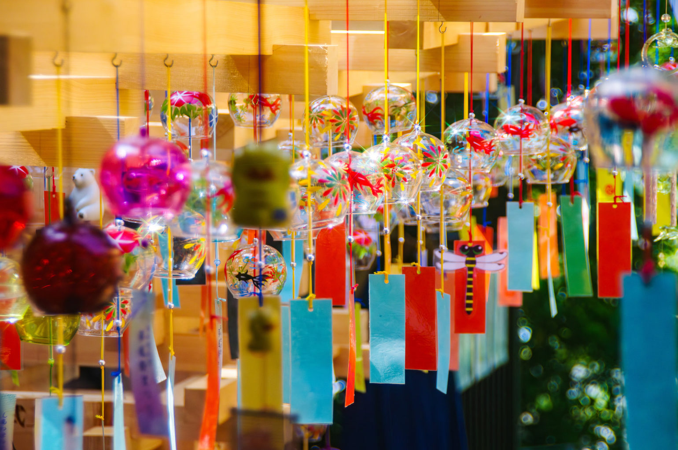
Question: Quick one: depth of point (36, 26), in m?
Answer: 0.98

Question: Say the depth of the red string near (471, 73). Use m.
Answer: 1.47

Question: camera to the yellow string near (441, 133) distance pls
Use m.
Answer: 1.32

